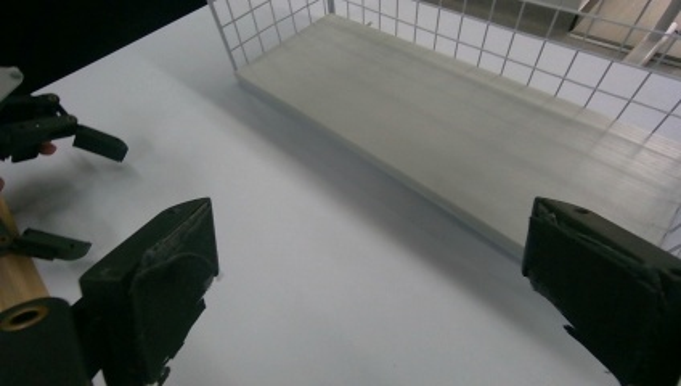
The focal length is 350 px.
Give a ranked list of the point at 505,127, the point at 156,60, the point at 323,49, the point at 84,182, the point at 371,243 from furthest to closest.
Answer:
the point at 156,60
the point at 323,49
the point at 84,182
the point at 505,127
the point at 371,243

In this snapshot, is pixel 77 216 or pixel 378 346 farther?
pixel 77 216

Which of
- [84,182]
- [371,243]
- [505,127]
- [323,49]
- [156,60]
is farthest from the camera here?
[156,60]

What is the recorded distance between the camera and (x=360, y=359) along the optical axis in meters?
0.21

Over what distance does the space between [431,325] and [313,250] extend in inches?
3.76

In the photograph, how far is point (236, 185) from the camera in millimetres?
303

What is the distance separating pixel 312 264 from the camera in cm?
25.1

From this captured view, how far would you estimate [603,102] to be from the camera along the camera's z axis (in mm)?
312

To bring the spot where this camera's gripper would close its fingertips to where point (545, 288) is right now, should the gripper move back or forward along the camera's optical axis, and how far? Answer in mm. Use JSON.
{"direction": "back", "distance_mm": 26}

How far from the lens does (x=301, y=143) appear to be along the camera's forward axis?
1.057 ft

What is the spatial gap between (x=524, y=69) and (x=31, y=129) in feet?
1.43

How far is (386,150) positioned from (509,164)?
9.5cm

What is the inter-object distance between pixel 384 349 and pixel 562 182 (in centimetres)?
17.4

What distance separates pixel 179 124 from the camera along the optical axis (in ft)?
1.18

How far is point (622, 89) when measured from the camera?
32.2cm

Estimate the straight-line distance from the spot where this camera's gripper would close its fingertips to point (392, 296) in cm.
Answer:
13.6

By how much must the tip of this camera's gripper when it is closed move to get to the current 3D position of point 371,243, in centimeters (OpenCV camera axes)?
(1.5, 2.8, 14.3)

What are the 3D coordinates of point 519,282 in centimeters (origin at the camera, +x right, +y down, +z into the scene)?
(11.8, 5.8, 22.7)

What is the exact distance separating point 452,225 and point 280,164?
0.15 metres

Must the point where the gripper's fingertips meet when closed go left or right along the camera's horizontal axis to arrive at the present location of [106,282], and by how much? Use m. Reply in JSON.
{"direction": "left", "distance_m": 0.048}

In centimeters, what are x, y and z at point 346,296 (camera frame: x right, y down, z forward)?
(0.5, 6.9, 23.5)

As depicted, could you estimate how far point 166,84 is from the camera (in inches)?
15.89

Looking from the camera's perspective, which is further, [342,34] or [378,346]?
[342,34]

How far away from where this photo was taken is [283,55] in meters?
0.39

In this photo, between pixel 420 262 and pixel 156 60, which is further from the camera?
pixel 156 60

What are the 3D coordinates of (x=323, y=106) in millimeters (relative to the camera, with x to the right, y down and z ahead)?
(-14, -81, 327)

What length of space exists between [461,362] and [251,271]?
0.15m
